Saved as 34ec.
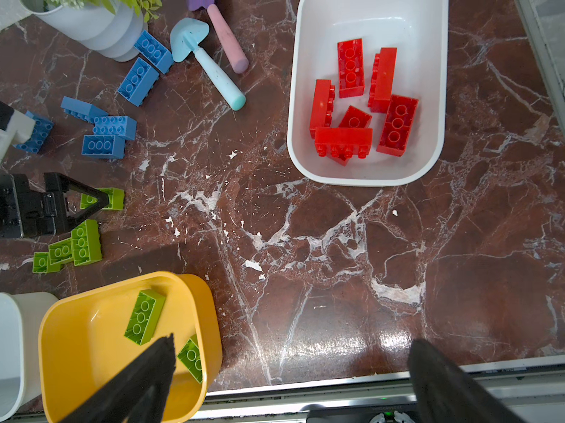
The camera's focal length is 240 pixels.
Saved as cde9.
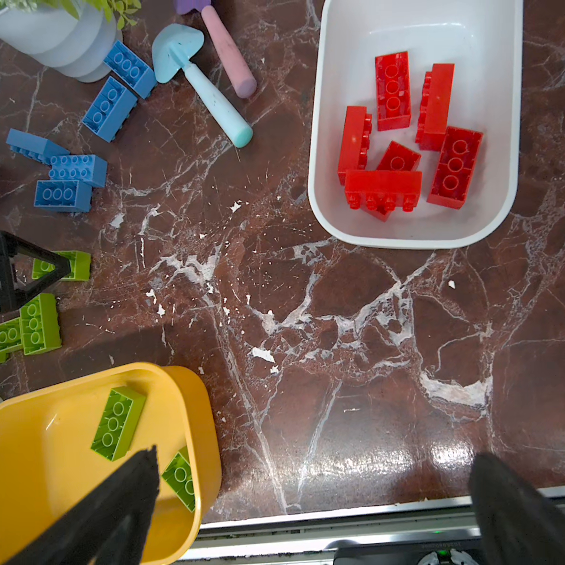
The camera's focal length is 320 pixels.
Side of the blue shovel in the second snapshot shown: left.
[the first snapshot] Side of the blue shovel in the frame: left.
